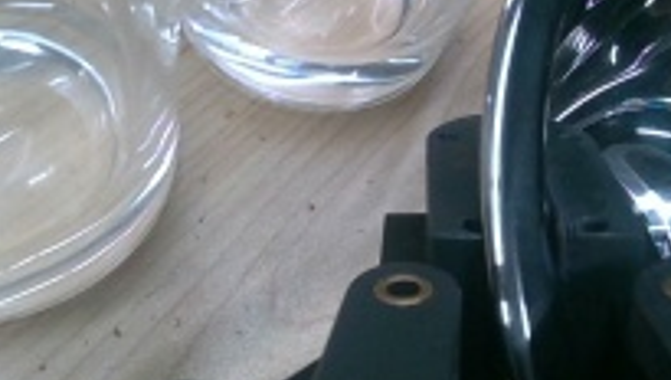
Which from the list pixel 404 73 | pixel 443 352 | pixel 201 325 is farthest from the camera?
pixel 404 73

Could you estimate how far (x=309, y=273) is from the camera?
139 millimetres

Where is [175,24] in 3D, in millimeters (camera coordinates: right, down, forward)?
(-34, -36, 155)

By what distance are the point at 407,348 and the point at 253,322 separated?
0.072 m

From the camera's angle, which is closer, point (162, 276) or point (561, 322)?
point (561, 322)

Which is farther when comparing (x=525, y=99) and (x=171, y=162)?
(x=171, y=162)

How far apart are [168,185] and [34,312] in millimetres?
31

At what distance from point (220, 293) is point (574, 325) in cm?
7.7

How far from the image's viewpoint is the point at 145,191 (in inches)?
5.45

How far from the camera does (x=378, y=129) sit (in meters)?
0.154

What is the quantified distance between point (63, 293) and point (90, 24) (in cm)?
5.2

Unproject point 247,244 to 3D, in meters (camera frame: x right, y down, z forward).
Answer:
(-0.016, 0.010, 0.140)

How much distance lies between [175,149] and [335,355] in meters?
0.088

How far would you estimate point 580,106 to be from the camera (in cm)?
14.3

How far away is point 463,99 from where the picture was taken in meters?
0.161

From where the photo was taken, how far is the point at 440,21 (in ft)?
0.515

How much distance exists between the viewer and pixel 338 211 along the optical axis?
14.5cm

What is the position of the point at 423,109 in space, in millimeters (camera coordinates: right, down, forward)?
(20, -18, 158)

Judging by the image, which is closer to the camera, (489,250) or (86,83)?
(489,250)

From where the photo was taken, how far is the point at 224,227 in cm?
14.0

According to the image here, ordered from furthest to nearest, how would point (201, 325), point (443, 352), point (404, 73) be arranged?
point (404, 73), point (201, 325), point (443, 352)

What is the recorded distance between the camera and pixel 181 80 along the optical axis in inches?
6.05

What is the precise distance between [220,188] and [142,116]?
0.021 metres
